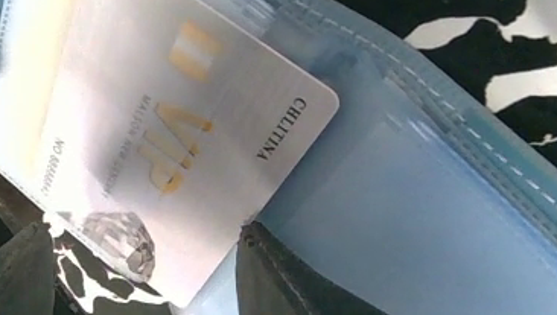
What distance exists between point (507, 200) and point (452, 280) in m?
0.02

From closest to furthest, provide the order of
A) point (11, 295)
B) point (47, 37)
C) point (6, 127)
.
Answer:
point (11, 295) < point (47, 37) < point (6, 127)

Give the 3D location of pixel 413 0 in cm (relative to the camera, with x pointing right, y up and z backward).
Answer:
(2.1, 2.6, -11.4)

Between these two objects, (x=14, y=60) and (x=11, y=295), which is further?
(x=14, y=60)

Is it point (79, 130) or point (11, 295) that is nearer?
point (11, 295)

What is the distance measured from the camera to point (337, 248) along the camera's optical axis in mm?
140

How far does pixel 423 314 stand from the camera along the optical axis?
0.460 ft

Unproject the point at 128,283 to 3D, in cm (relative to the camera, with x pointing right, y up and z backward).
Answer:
(-4.6, -3.9, -19.9)

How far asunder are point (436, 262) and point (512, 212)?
0.02 metres

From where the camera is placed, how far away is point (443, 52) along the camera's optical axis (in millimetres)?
116

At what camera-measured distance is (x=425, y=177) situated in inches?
4.91

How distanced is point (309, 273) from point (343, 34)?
1.63 inches

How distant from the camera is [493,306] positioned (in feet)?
0.44

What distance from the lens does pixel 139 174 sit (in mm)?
150

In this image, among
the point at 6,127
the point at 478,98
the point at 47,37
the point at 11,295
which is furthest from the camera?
the point at 6,127

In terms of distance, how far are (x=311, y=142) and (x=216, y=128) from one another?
0.065ft

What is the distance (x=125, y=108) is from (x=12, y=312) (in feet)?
0.18

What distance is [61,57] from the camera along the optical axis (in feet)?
0.46

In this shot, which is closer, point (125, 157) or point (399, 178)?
point (399, 178)

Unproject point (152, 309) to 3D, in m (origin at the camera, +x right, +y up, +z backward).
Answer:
(-0.039, -0.047, -0.201)

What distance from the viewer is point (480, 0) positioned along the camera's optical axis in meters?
0.11

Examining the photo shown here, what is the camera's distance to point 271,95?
0.412 feet
